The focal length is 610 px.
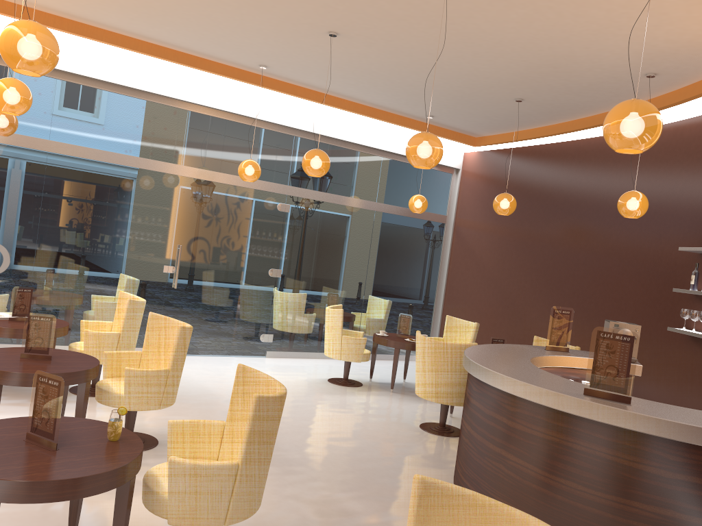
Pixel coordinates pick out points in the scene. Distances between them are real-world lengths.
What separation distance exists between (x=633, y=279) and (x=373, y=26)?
14.5 ft

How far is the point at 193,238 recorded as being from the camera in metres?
8.52

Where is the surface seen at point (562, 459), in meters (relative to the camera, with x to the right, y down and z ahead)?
(1.24, 1.15, 3.56)

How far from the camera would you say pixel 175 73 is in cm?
811

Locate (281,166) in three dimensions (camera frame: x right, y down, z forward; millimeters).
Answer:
(-1045, -1457, 9131)

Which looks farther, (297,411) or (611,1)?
(297,411)

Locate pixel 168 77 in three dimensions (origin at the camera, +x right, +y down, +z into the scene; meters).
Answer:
(-2.42, -2.47, 8.07)

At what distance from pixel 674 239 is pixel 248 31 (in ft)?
17.5

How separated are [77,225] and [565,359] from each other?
601 centimetres

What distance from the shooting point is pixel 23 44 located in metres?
3.20

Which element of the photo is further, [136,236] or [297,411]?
[136,236]

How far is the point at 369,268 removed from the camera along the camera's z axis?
10128 mm

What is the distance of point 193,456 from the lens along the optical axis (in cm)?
349

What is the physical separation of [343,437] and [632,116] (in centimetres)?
388

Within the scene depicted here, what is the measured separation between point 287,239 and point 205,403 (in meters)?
3.51

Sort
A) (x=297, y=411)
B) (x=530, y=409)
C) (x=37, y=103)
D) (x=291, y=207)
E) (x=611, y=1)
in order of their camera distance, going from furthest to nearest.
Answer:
(x=291, y=207), (x=37, y=103), (x=297, y=411), (x=611, y=1), (x=530, y=409)

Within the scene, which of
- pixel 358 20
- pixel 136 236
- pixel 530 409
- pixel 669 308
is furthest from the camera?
pixel 136 236

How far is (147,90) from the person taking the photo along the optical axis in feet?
26.1

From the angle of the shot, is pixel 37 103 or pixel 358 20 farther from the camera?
pixel 37 103

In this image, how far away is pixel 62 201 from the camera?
24.9 ft

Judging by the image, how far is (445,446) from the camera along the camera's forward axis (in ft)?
19.4

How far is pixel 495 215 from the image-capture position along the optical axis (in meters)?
10.1

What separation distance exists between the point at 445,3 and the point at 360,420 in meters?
4.17
